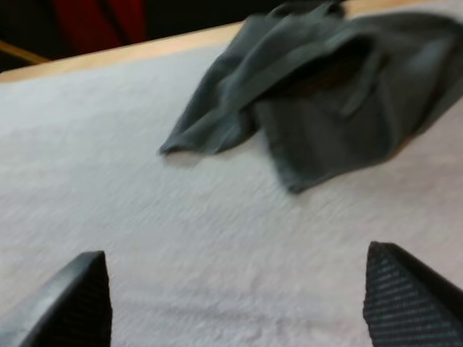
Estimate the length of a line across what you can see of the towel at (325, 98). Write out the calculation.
Real size ≈ 29.3 cm
Edge pixels: (200, 82), (442, 113)
Apparent size = √((442 - 200)² + (113 - 82)²) = 244 px
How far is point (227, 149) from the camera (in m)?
0.571
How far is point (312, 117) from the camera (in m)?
0.514
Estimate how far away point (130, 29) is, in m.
1.523
